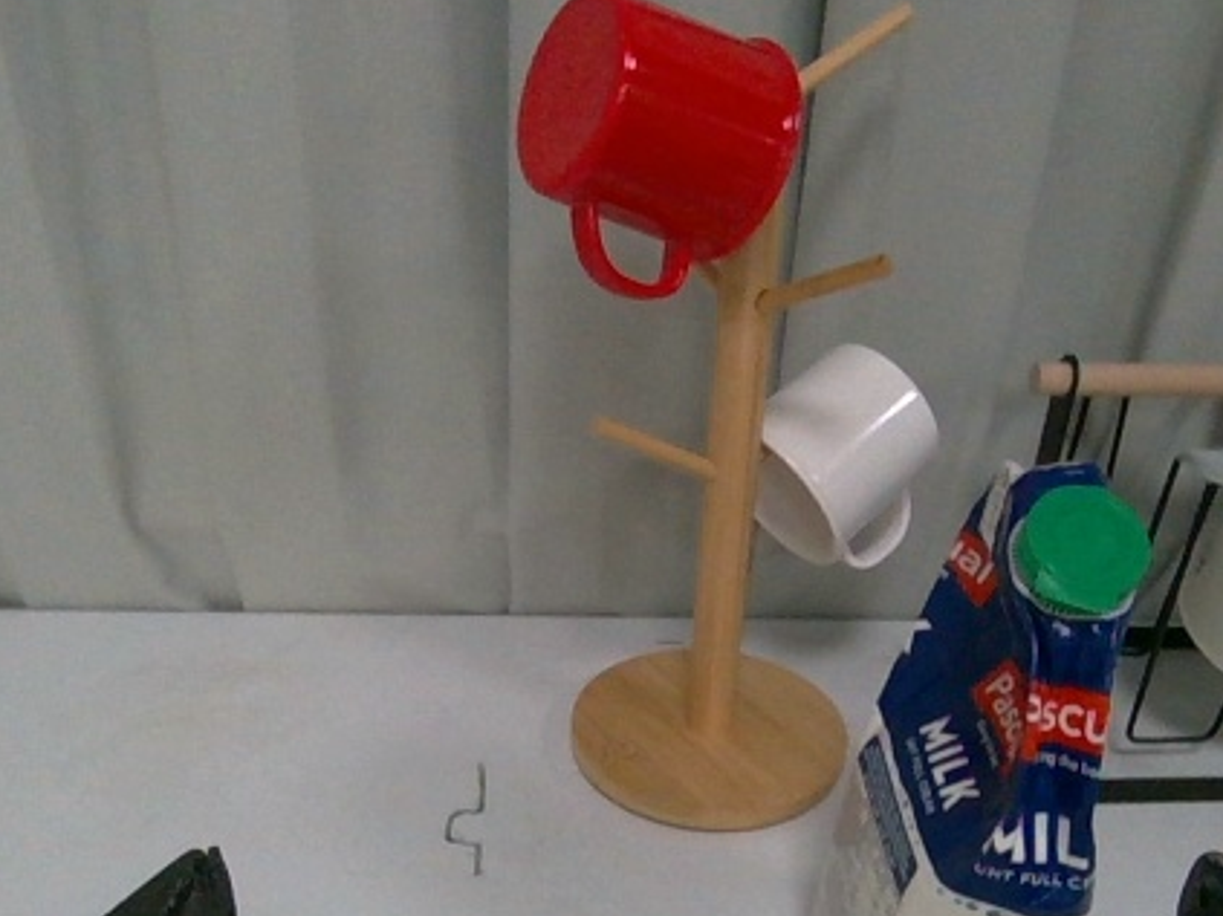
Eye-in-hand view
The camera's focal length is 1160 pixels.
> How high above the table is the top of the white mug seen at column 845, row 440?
17.3 centimetres
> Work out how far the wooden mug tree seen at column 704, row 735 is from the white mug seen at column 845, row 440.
14.6 centimetres
